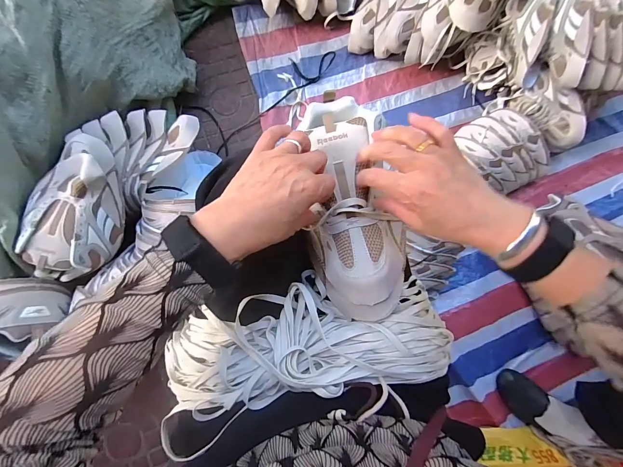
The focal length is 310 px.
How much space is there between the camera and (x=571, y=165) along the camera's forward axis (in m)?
0.939

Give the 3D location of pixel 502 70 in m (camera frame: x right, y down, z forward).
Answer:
(0.539, -0.461, 0.862)

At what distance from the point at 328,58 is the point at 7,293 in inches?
36.07

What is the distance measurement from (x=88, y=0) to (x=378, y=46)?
673 millimetres

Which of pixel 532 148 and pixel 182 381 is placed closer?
pixel 182 381

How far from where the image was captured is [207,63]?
0.834 metres

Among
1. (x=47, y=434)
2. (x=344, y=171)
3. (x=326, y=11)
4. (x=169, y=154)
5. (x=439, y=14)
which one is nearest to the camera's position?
(x=47, y=434)

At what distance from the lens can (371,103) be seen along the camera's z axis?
2.916 ft

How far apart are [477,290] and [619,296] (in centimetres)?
63.6

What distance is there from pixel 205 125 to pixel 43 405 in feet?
2.552

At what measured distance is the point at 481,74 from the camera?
872 mm

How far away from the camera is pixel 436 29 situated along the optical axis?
0.769 meters

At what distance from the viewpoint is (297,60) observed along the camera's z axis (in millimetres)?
881

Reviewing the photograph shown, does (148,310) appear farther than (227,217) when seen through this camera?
No

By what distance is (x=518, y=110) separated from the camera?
0.847 metres

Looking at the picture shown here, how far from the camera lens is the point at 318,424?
0.285 m

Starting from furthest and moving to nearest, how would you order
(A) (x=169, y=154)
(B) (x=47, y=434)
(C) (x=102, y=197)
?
(A) (x=169, y=154)
(C) (x=102, y=197)
(B) (x=47, y=434)

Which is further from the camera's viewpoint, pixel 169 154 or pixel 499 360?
pixel 499 360

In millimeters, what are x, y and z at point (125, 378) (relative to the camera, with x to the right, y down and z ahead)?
(-124, 97, 203)

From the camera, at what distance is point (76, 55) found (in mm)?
571

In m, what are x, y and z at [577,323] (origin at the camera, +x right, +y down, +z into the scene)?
(0.223, 0.076, 0.255)

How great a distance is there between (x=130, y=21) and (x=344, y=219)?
0.681 m

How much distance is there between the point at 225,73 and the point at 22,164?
0.526 meters
